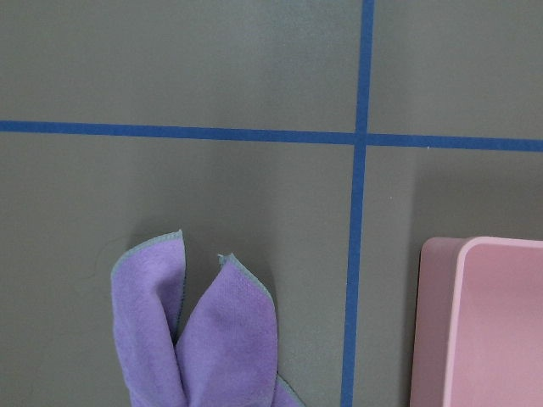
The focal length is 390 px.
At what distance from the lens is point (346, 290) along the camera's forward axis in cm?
33.5

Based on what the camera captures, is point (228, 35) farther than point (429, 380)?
Yes

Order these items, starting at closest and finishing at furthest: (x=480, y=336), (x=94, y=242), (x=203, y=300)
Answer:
(x=203, y=300) < (x=480, y=336) < (x=94, y=242)

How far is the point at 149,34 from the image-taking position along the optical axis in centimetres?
34.7

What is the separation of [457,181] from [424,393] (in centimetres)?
16.7

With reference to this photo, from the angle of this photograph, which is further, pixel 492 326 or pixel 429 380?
pixel 492 326

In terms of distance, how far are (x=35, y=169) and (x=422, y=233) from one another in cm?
34.7

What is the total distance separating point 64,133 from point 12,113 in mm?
54

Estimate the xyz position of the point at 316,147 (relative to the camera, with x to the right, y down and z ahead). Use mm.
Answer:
(37, -47, 336)

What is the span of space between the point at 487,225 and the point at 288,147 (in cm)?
17.8

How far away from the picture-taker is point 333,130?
0.335 meters

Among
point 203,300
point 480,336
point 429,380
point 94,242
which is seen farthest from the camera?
point 94,242

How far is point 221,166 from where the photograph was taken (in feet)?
1.124

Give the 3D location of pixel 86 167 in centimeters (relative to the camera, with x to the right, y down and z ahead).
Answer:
(-16.6, -3.1, 35.2)

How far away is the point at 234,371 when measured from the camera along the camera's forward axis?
0.950 ft

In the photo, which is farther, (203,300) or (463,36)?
(463,36)

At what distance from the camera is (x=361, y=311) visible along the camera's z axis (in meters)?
0.334

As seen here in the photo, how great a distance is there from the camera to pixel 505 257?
12.69 inches

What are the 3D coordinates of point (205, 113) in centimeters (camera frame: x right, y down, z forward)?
(-5.8, -7.8, 34.3)

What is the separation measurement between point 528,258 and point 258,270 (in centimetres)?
22.3

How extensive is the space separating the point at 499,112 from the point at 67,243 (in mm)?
390

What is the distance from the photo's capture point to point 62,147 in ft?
1.160

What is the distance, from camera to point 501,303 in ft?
1.062
